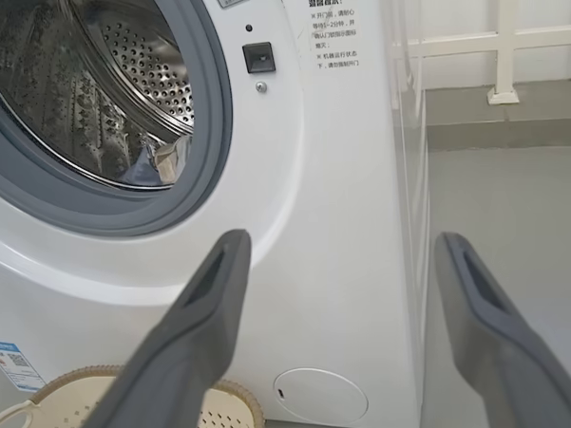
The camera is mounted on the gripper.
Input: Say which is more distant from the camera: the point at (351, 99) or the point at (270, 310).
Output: Probably the point at (270, 310).
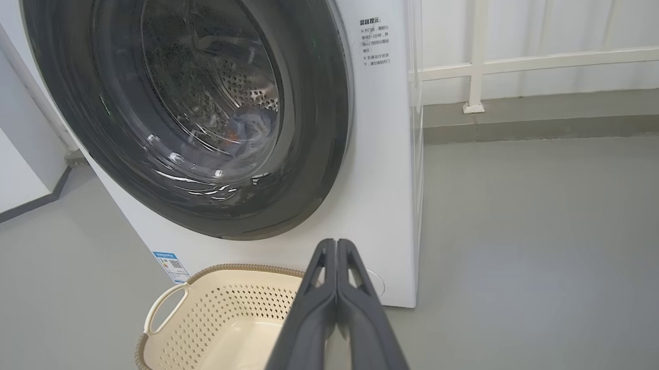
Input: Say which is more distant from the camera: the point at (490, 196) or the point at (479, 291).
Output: Probably the point at (490, 196).
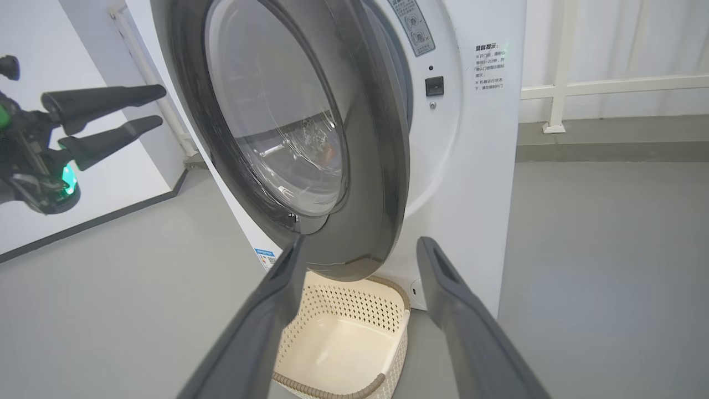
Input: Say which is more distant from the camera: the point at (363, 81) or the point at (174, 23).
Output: Probably the point at (174, 23).
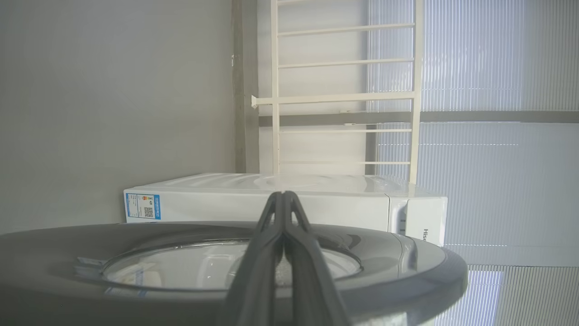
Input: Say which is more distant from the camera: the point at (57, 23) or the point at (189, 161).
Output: Probably the point at (189, 161).
